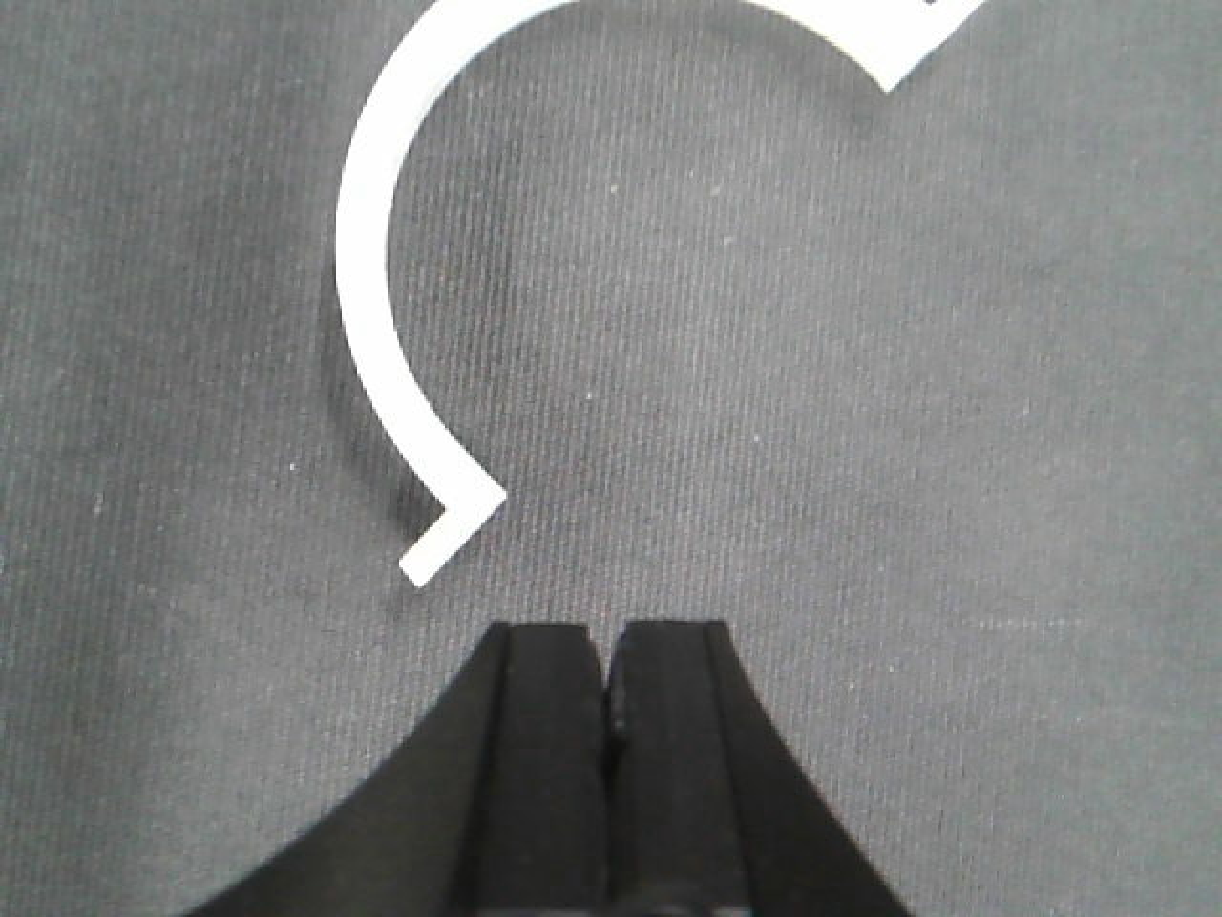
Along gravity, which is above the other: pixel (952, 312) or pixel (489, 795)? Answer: pixel (489, 795)
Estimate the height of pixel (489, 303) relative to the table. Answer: 0.0 centimeters
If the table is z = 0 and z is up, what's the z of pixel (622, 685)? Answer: 15.1 centimeters
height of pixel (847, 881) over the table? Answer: 17.6 centimeters
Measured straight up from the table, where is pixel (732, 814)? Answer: 16.9 centimeters
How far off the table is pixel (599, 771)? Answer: 16.0 centimeters
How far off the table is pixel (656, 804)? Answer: 16.7 centimeters
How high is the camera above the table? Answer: 24.3 centimeters
